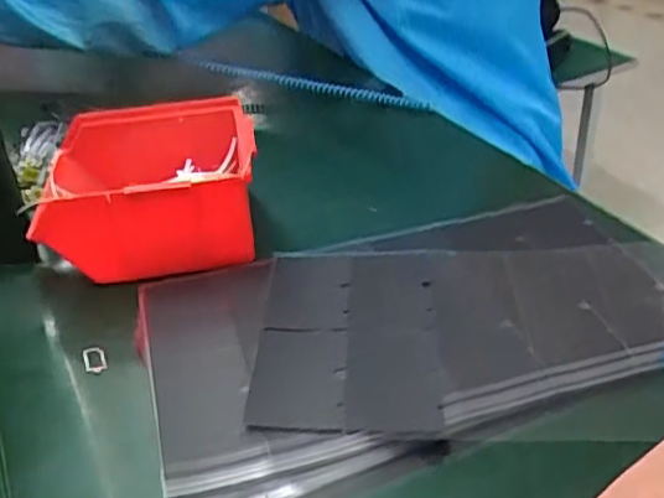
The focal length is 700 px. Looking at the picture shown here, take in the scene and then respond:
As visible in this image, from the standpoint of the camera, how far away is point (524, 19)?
75.6 centimetres

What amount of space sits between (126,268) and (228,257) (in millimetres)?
61

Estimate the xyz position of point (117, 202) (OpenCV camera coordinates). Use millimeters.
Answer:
(-119, -26, 390)

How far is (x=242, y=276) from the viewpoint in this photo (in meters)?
0.412

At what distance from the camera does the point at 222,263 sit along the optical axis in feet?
1.432

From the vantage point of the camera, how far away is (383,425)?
0.317 metres

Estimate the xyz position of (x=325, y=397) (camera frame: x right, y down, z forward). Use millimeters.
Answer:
(-3, 69, 326)

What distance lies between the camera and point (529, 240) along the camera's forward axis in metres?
0.414

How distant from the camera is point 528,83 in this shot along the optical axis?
773 mm

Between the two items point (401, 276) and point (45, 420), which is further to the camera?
point (401, 276)

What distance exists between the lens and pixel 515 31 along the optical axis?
74.8 cm

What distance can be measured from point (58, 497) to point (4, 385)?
8.4cm

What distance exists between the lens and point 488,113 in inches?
29.13

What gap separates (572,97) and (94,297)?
100.2 cm

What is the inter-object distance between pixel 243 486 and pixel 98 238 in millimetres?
181

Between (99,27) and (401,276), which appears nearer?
(401,276)

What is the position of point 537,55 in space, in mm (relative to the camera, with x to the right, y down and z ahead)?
(227, -215, 781)

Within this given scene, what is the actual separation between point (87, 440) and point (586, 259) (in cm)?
27.8

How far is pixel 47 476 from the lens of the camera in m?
0.312

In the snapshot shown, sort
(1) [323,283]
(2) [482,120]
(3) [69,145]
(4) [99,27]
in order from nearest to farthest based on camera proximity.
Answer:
(1) [323,283]
(3) [69,145]
(4) [99,27]
(2) [482,120]

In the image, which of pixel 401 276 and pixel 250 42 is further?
pixel 250 42

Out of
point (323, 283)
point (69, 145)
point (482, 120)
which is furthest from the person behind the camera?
point (482, 120)

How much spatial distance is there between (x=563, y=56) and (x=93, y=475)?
1094 mm
